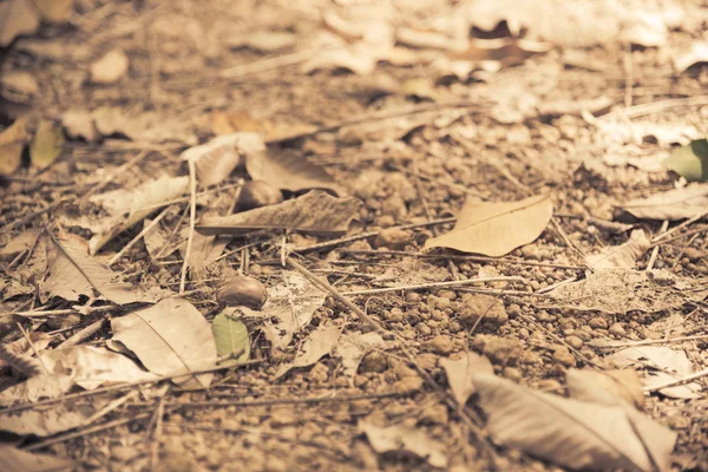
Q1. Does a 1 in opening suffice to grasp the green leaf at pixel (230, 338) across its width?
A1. Yes.

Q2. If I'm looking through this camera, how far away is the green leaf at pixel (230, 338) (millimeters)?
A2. 401 mm.

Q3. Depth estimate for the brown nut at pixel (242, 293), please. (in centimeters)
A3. 41.1 cm.

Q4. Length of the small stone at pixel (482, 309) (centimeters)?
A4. 2.1 cm.

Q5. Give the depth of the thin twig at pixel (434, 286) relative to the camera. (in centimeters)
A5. 42.6 cm.

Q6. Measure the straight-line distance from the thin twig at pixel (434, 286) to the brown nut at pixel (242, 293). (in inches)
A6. 3.3 in.

